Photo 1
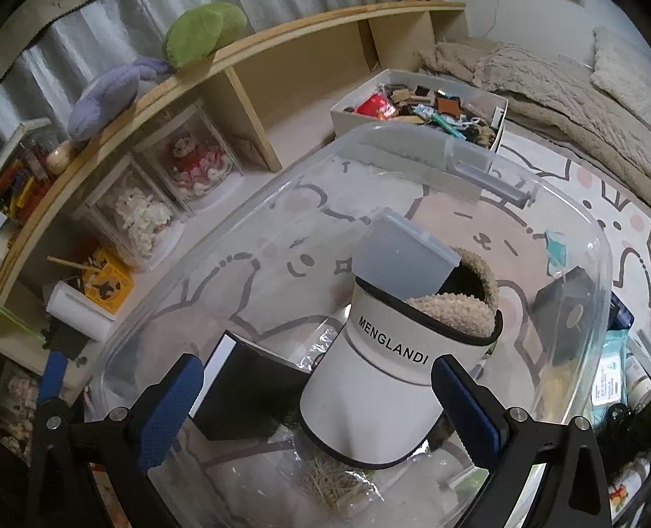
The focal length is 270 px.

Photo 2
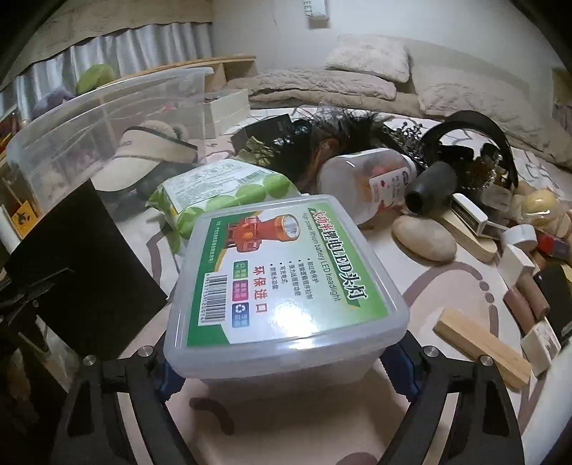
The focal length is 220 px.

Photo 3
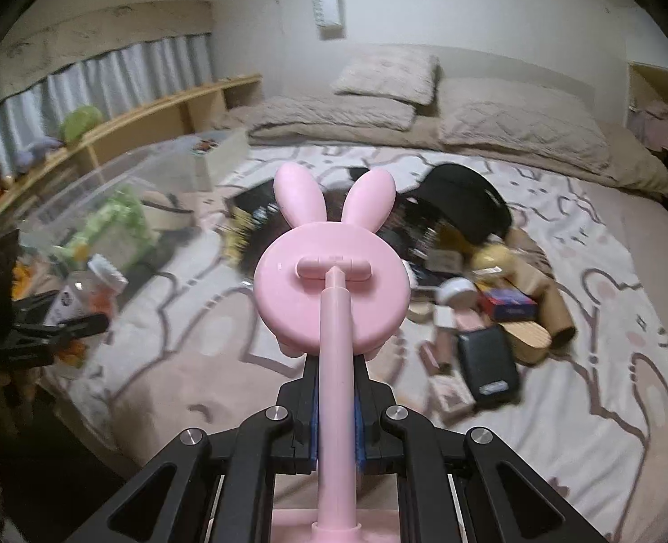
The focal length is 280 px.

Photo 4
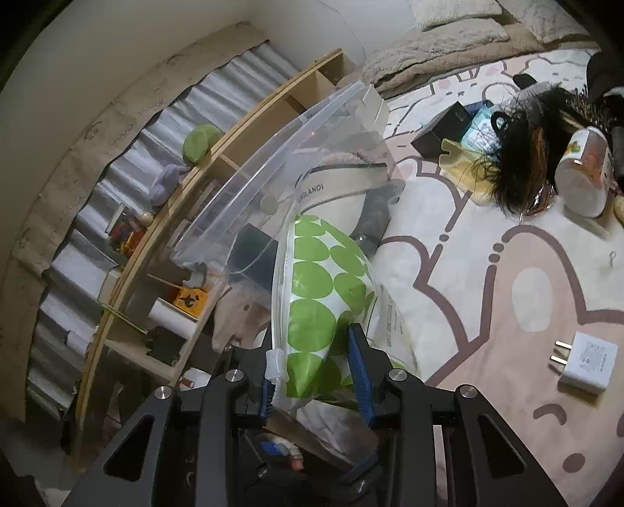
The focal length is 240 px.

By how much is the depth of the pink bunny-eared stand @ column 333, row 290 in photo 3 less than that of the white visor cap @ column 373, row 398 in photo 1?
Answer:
11.3 cm
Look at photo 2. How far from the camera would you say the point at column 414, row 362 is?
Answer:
6.5 cm
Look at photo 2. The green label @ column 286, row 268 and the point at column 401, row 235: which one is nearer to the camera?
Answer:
the green label @ column 286, row 268
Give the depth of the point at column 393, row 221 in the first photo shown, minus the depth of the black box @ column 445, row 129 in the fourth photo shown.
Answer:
-7.7 cm
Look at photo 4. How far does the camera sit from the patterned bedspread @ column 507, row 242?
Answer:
19.6 cm
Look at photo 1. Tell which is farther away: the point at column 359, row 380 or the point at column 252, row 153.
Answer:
the point at column 252, row 153
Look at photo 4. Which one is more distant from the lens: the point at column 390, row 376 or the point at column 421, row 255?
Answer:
the point at column 421, row 255
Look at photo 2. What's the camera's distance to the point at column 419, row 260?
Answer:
17.0 cm
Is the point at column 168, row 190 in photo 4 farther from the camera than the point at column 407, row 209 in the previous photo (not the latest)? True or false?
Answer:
true
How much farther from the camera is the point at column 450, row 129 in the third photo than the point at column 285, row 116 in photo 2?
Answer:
39.8 cm
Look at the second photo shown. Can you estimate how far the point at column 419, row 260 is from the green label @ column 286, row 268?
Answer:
14.4 cm
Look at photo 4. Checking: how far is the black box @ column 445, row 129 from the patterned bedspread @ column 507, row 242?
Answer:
23.3 cm
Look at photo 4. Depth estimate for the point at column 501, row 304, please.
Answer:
17.0 cm
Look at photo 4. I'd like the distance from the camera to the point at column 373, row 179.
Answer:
38.0 cm
